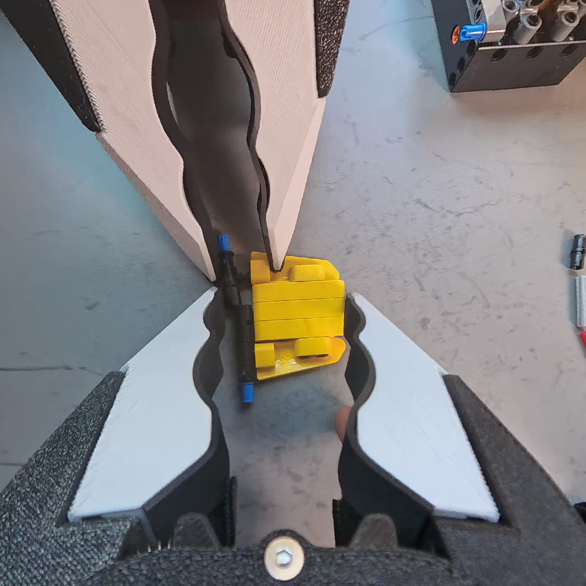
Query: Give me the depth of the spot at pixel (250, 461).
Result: The spot at pixel (250, 461) sits about 5.5 in away.
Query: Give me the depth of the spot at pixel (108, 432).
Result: The spot at pixel (108, 432) sits about 2.8 in away.
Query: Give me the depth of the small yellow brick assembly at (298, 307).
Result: The small yellow brick assembly at (298, 307) sits about 5.8 in away.
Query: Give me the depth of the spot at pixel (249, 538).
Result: The spot at pixel (249, 538) sits about 5.2 in away.
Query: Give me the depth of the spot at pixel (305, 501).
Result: The spot at pixel (305, 501) sits about 5.4 in away.
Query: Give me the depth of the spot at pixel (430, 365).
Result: The spot at pixel (430, 365) sits about 3.7 in away.
